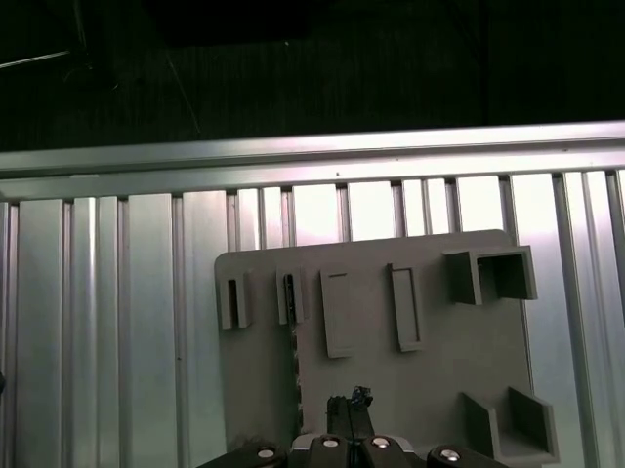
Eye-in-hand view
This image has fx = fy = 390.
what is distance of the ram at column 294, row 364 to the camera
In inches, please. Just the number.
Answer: 10.2
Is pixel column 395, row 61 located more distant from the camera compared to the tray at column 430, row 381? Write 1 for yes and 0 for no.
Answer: 1
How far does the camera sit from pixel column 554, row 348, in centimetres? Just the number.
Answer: 26.9
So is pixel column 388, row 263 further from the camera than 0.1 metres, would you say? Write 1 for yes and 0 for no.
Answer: 1
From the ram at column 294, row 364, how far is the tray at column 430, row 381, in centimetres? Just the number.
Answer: 9.3
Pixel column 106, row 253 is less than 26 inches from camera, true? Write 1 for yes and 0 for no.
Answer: 1
